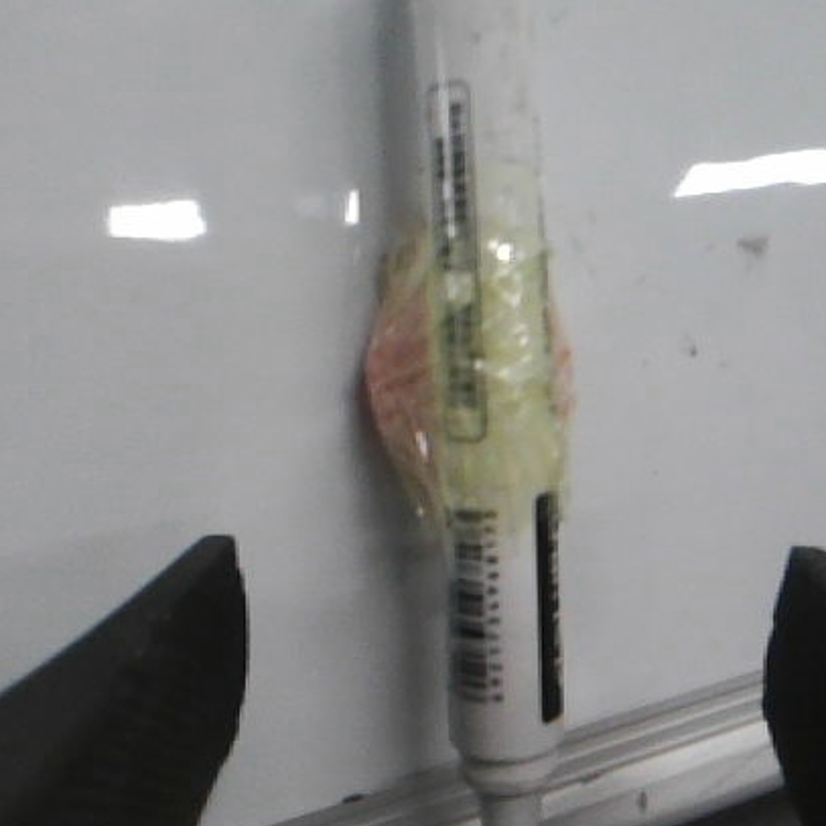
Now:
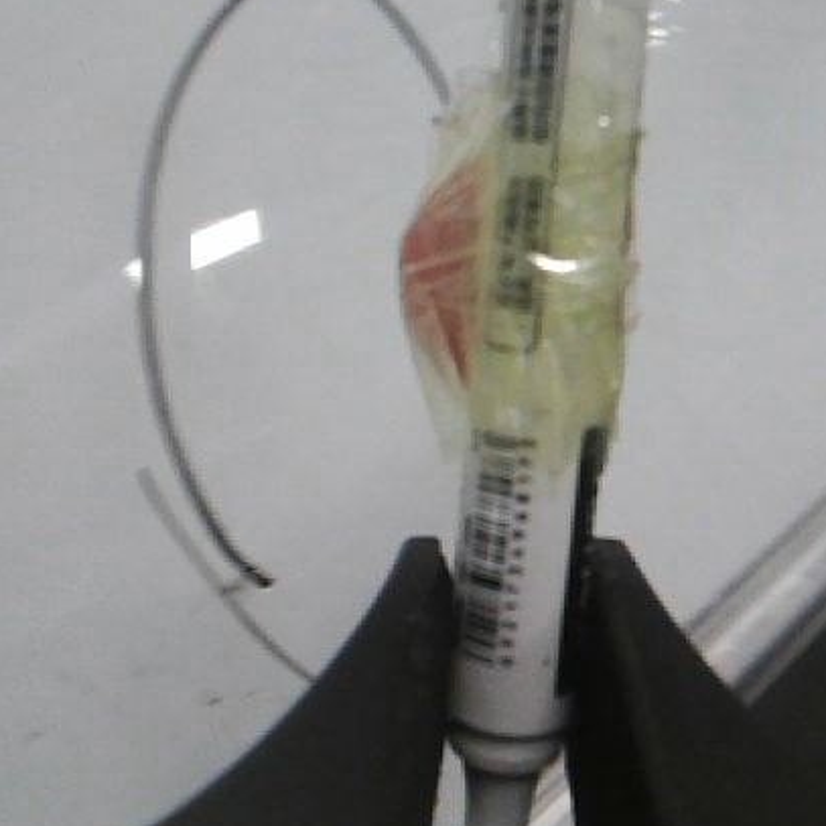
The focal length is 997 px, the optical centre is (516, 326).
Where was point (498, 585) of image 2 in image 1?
moved
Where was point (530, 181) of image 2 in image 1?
moved
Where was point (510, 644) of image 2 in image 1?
moved
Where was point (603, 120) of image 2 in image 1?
moved
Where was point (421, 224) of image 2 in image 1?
moved
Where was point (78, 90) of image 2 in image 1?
out of view
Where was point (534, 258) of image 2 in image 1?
moved
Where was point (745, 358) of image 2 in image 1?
out of view
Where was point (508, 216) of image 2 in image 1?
moved
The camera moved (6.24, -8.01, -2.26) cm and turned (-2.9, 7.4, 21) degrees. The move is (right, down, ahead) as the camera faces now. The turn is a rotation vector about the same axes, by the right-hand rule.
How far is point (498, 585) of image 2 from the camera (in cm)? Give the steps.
Match in image 1: it moved, so can't triangulate
Depth by eye ≈ 10.3 cm
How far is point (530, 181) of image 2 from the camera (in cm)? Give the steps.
Match in image 1: it moved, so can't triangulate
Depth by eye ≈ 9.9 cm
